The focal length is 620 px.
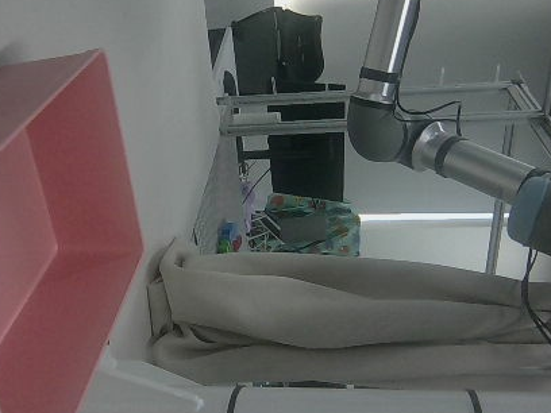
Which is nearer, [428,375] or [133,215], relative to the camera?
[133,215]

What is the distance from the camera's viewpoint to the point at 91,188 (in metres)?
0.582

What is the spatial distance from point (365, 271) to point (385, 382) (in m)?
0.176

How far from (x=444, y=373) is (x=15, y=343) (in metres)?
0.620

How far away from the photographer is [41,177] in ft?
1.901

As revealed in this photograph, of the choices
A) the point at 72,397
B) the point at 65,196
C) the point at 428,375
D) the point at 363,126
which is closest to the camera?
the point at 72,397

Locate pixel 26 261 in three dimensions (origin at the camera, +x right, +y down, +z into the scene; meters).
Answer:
(-0.230, 0.051, 0.559)

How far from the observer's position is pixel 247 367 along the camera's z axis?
93.9cm

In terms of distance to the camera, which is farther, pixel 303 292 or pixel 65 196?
pixel 303 292

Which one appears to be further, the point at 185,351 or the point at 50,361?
the point at 185,351

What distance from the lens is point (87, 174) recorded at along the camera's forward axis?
0.574 m

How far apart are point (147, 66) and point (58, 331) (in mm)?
527

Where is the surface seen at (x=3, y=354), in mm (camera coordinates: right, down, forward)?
(-224, 122, 498)

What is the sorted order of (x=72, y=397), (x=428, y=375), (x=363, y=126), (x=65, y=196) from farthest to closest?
(x=363, y=126), (x=428, y=375), (x=65, y=196), (x=72, y=397)

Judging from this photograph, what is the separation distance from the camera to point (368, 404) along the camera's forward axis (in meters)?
0.596

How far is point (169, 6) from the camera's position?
3.606 feet

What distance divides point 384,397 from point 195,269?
0.501 m

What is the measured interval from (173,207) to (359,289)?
1.130 feet

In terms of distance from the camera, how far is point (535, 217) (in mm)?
924

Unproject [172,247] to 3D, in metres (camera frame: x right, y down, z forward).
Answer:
(-0.172, 0.069, 1.030)

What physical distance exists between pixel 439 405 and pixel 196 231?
0.764 meters

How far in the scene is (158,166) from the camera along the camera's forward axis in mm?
983

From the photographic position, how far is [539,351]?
2.965 ft
